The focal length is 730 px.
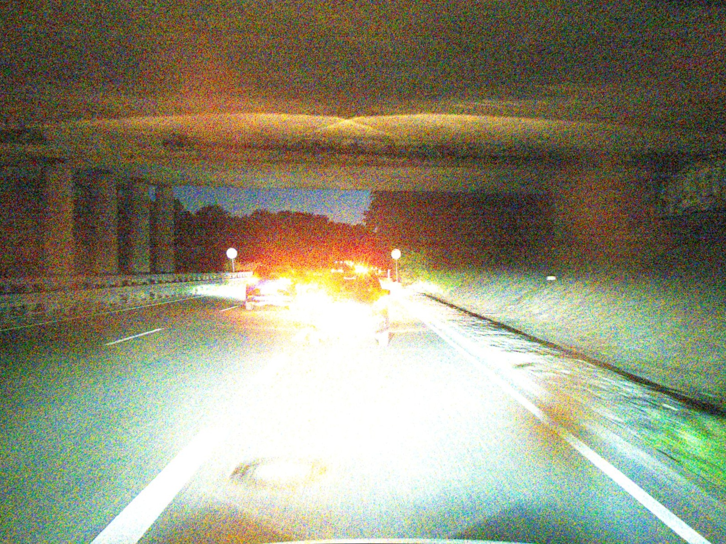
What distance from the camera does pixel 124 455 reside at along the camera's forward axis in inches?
241

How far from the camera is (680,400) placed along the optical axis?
8.74 metres

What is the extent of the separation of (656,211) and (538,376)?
26198 mm

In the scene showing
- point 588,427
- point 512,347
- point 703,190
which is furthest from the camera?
point 703,190

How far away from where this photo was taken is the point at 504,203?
5753cm

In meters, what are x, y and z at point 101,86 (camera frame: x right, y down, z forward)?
(-5.76, -3.89, 16.13)

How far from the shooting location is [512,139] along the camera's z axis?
2526 cm

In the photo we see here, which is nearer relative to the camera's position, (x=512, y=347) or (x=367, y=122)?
(x=512, y=347)

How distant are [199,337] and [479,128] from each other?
1108 cm

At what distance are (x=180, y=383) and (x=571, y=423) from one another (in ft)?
17.4

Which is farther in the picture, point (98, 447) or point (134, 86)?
point (134, 86)

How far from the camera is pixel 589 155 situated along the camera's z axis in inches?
1246

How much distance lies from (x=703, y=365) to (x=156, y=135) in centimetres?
1957

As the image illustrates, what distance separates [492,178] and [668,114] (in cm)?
1548

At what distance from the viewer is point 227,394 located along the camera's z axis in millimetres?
9159

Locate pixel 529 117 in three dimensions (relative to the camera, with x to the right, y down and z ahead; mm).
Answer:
(4667, -4119, 20430)

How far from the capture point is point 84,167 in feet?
94.9

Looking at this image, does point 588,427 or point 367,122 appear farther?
point 367,122

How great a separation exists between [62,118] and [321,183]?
19.1 m

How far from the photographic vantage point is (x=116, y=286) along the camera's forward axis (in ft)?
104

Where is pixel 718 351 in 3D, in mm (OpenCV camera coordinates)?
(6075, 1295, 12469)

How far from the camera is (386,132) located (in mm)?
23549

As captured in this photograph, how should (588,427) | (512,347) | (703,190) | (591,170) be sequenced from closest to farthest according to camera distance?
(588,427)
(512,347)
(703,190)
(591,170)
